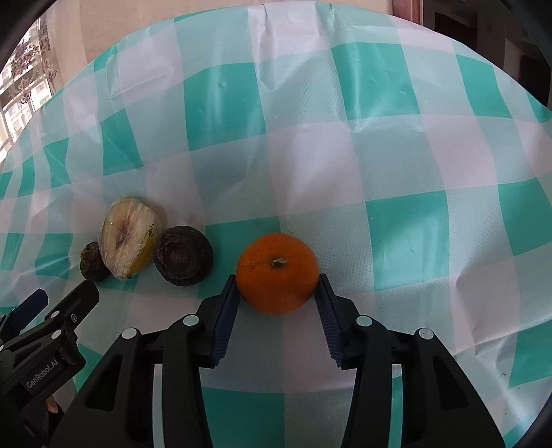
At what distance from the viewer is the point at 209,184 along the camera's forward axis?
147 mm

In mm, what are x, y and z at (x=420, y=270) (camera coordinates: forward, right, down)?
(112, 91, 27)

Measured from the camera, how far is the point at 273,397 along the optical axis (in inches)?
3.47

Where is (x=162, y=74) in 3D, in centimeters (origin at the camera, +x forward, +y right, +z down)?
(11.0, -8.6, -11.5)

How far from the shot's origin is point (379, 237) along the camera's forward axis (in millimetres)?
119

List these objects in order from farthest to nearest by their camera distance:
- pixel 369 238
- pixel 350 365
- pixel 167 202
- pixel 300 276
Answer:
pixel 167 202 > pixel 369 238 > pixel 300 276 > pixel 350 365

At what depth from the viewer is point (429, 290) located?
4.28 inches

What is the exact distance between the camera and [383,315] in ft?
0.359

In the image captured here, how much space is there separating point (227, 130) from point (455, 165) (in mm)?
161

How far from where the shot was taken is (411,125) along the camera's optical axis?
0.370 ft

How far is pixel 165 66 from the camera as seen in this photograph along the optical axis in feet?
0.350

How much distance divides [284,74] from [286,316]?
157mm

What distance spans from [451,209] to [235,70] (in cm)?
17.3

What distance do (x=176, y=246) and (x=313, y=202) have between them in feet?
0.302

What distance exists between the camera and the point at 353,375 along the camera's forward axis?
0.301 feet

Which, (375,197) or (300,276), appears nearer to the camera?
(300,276)

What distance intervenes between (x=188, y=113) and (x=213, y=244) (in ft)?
0.320

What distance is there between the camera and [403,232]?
0.377ft

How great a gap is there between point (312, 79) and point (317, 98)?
0.56 inches

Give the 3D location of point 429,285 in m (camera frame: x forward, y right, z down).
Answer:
(0.110, 0.099, 0.038)

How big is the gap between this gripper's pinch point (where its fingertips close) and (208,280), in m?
0.048

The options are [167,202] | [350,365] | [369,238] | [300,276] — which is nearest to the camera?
[350,365]

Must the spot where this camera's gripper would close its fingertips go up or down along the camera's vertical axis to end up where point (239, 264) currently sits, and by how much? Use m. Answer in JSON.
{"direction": "up", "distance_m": 0.018}

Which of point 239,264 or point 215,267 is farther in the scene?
point 215,267

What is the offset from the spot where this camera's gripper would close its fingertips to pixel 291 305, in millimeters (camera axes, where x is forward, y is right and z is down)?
(-29, 6, 2)

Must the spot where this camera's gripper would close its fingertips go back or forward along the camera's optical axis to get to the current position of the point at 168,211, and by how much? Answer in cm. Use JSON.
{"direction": "forward", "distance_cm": 2.6}

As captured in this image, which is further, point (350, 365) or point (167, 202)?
point (167, 202)
